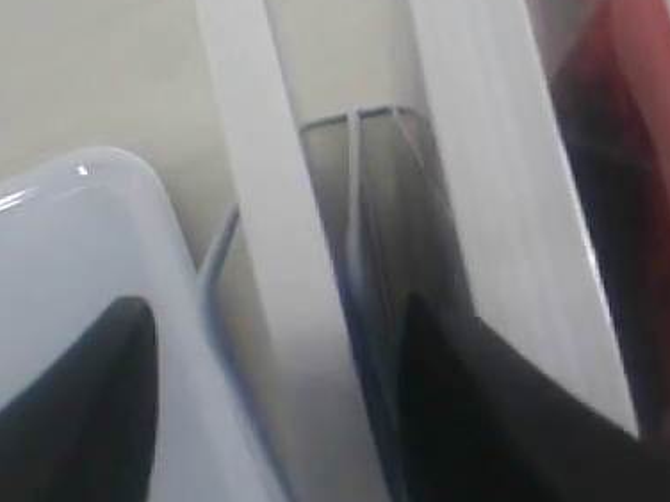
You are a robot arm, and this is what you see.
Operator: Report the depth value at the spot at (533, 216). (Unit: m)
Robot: 0.130 metres
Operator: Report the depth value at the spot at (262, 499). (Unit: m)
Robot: 0.323 metres
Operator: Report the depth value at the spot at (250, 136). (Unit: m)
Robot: 0.133 metres
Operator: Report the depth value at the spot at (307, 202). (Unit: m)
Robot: 0.131 metres
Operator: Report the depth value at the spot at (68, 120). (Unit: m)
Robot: 0.363 metres
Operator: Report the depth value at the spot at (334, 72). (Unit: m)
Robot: 0.355 metres
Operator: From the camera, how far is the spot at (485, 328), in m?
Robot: 0.107 metres
